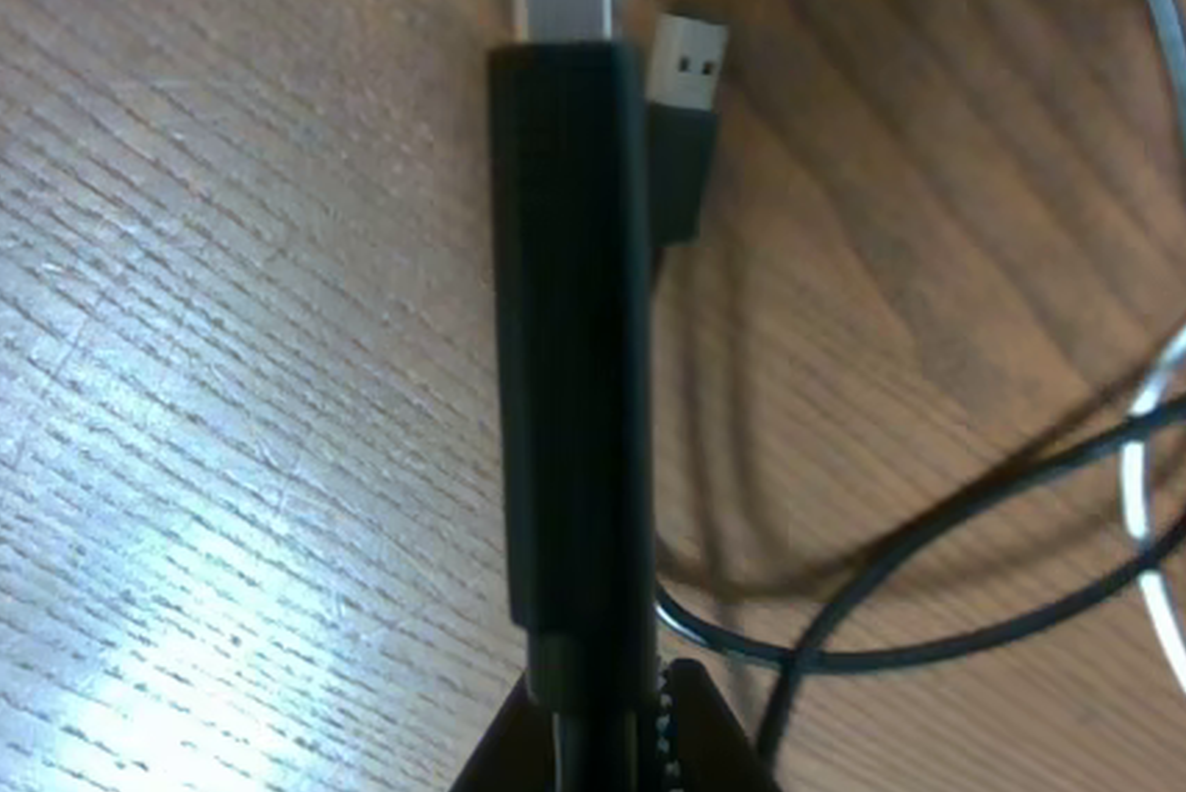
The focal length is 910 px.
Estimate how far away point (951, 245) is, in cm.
16.1
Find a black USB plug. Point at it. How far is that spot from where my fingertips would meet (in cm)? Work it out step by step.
Where the fingertips would meet: pixel (608, 713), depth ≈ 9.5 cm
Black USB plug: pixel (687, 40), depth ≈ 14.1 cm
Ahead = object depth - fingertip depth = 14.1 - 9.5 = 4.6 cm
Right of the fingertips ≈ 1.2 cm
Down from the fingertips ≈ -8.9 cm
Total distance = sqrt(ahead^2 + right^2 + down^2) = sqrt(4.6^2 + 1.2^2 + (-8.9)^2) = 10.1 cm
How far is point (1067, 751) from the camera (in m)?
0.204
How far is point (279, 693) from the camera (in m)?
0.161
